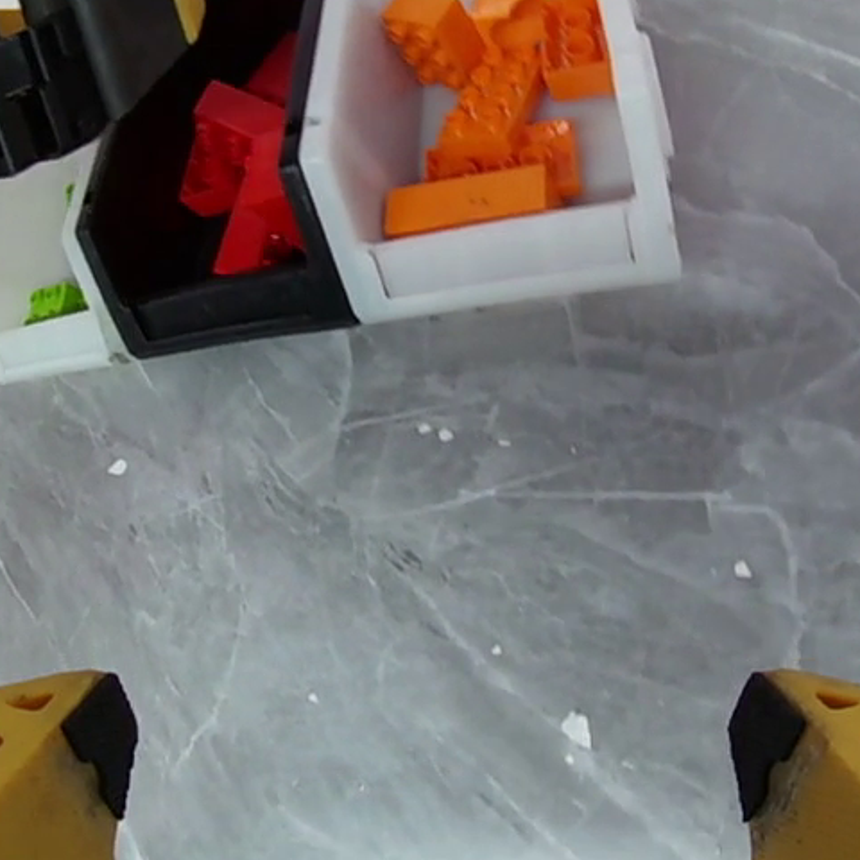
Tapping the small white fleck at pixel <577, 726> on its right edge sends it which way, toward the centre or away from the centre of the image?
toward the centre
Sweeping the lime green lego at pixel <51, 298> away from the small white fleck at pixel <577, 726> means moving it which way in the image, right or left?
left
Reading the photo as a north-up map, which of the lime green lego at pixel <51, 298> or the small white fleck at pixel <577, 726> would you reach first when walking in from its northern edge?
the lime green lego
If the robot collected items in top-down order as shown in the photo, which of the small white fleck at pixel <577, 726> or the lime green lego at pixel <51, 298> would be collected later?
the small white fleck
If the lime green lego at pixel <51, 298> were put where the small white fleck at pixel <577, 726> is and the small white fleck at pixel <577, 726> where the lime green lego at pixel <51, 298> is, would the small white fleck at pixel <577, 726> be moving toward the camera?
no
